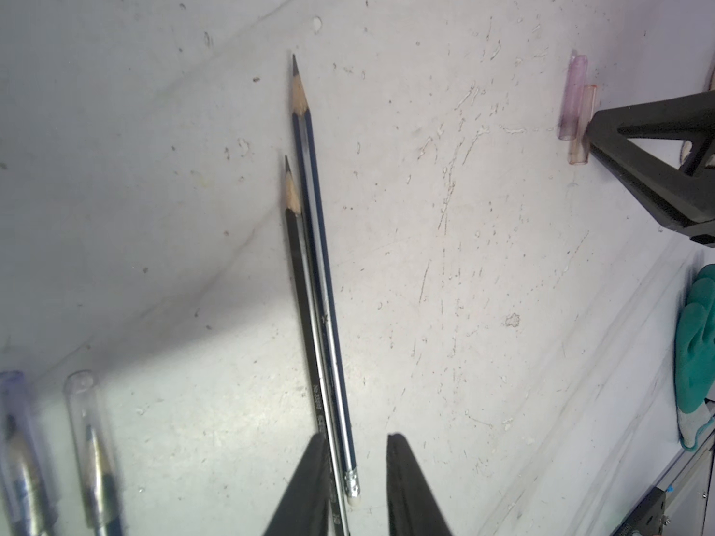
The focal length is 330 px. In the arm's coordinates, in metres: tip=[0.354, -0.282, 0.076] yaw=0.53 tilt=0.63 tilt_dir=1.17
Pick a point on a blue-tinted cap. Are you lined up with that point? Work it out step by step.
Blue-tinted cap: pixel (10, 424)
Where the gripper would land if it went straight down: (299, 378)
Error right in the picture ≈ -0.090 m
Error up in the picture ≈ 0.007 m (as if seen from straight overhead; perspective puts the point's pixel below the landing spot)
Picture right, in the arm's axes = (cos(yaw), sin(yaw)) = (cos(0.53), sin(0.53)) = (0.863, 0.506)
Picture up, in the arm's axes = (-sin(yaw), cos(yaw)) = (-0.506, 0.863)
Move = error right × picture right + error up × picture up = -0.090 × (0.863, 0.506) + 0.007 × (-0.506, 0.863) = (-0.081, -0.039) m
Goal = tip + move = (0.354, -0.282) + (-0.081, -0.039) = (0.273, -0.321) m
Distance to move = √((-0.081)² + (-0.039)²) = 0.090 m
Lined up (within 0.02 m)? 0.090 ≥ 0.02, so no
